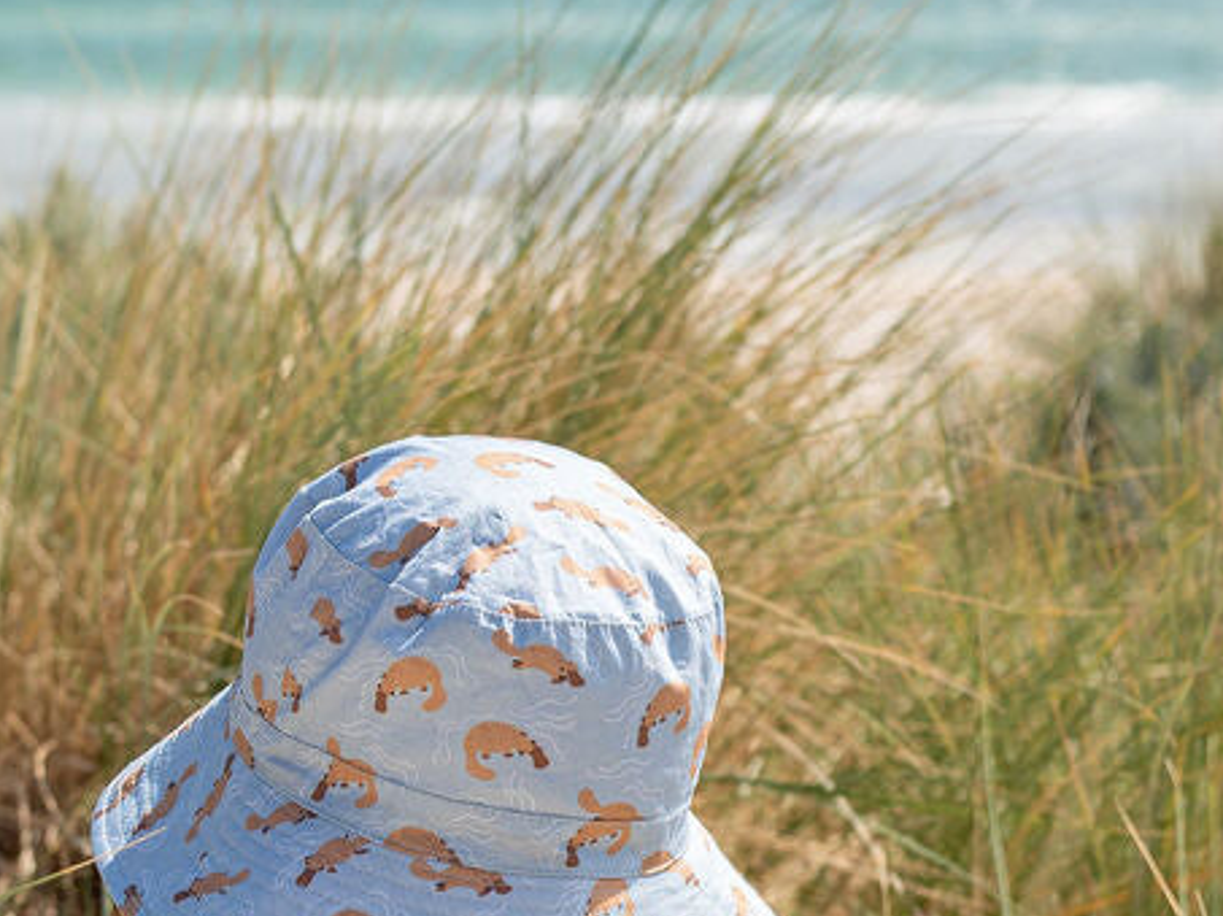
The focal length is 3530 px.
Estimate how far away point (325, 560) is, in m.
1.299
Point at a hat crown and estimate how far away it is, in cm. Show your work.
Pixel: (481, 644)
Edge pixels: (255, 601), (719, 682)
Apparent size = sqrt((719 - 255)^2 + (682 - 601)^2) = 471 px
True size ≈ 17.2 cm
Depth = focal length * true size / apparent size = 3530 * 17.2 / 471 = 128.9 cm
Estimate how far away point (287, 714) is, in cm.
130.2
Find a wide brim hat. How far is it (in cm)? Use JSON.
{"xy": [460, 774], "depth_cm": 128.5}
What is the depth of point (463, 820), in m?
1.292
